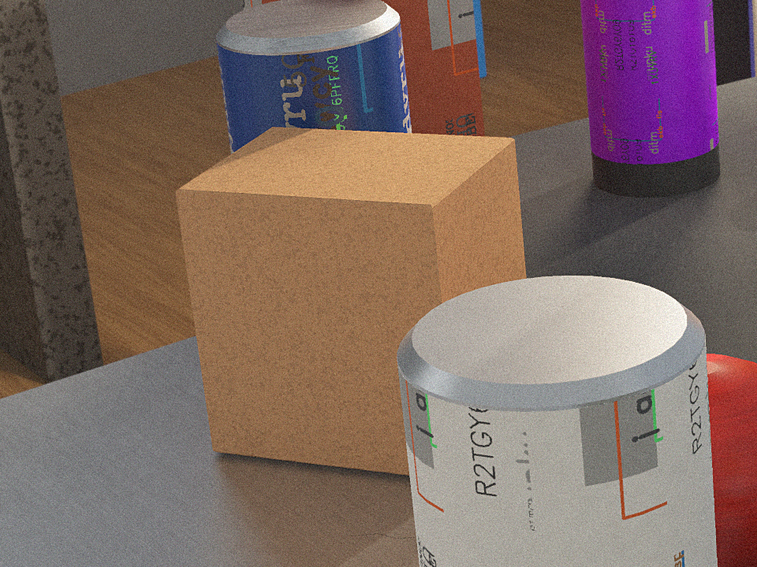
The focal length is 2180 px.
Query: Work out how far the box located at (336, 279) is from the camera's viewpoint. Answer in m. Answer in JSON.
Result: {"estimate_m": 0.684}
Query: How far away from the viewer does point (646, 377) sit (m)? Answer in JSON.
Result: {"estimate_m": 0.496}
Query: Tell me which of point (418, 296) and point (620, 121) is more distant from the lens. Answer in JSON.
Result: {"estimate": "point (620, 121)"}
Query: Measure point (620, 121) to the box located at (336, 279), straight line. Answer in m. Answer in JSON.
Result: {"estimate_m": 0.266}
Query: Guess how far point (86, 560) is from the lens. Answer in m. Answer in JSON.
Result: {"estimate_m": 0.672}
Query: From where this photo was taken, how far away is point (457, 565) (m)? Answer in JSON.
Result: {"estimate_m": 0.518}
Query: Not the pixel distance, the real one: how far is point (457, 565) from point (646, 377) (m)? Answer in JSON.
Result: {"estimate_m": 0.066}
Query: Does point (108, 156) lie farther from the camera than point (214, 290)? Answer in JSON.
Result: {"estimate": true}
